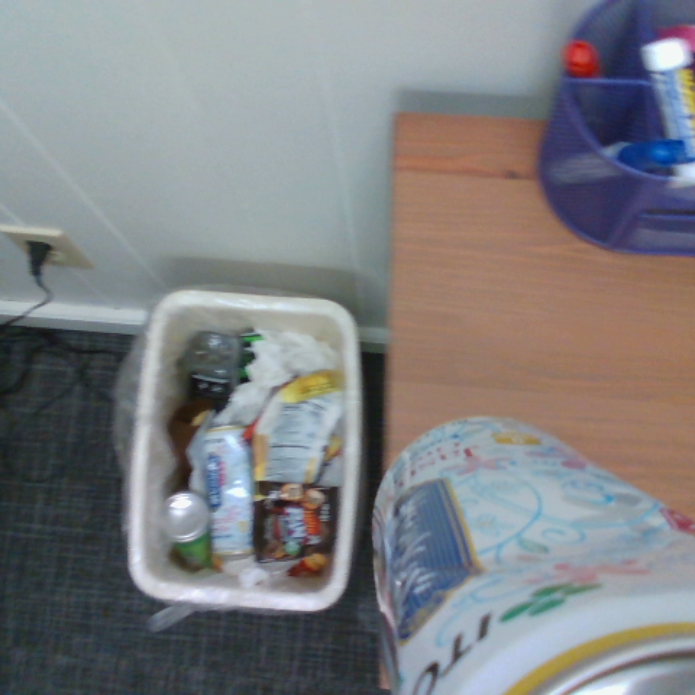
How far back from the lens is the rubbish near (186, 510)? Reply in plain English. In this image, the depth of the rubbish near (186, 510) is roughly 92.2 cm.
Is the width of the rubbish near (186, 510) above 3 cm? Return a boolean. True
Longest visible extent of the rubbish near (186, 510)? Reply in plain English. End to end, the rubbish near (186, 510) spans about 8.2 cm.
